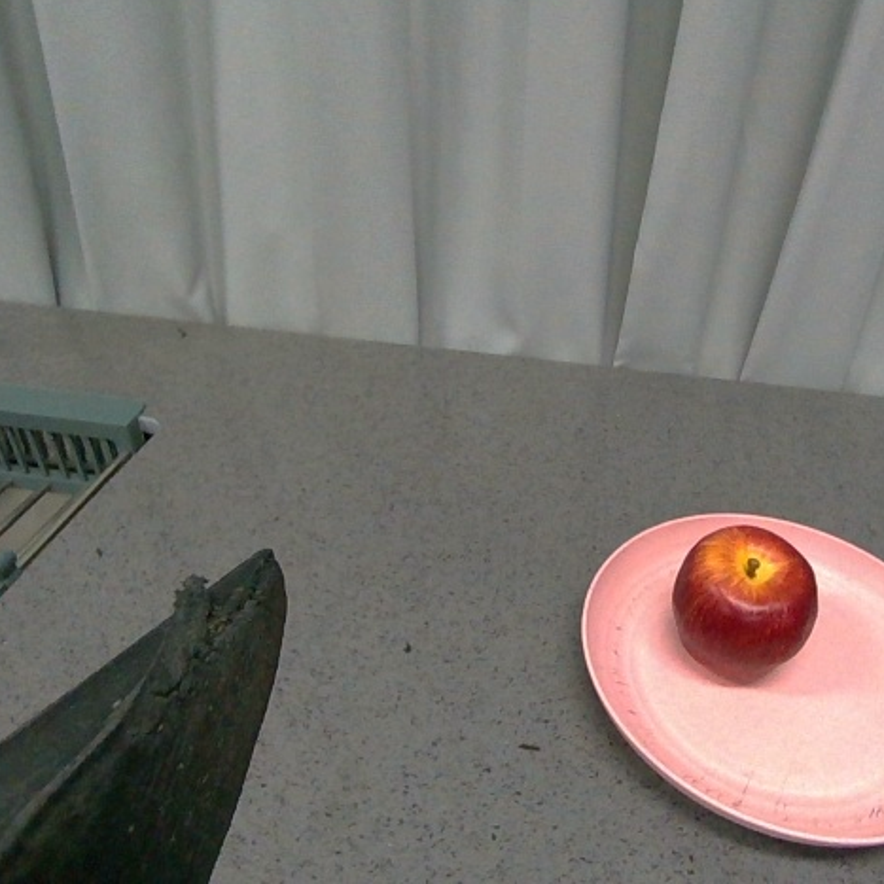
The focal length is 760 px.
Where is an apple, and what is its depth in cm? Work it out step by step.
Location: (744, 595)
Edges: (703, 663), (785, 540)
Size in the image = sqrt((785 - 703)^2 + (663 - 540)^2) = 148 px
Actual size ≈ 8.3 cm
Depth = focal length * actual size / size in the image = 760 * 8.3 / 148 = 42.6 cm
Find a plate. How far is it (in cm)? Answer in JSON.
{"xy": [824, 752], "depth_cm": 40.1}
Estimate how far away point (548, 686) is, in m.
0.43
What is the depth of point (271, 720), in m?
0.40
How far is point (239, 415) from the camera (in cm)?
65.2
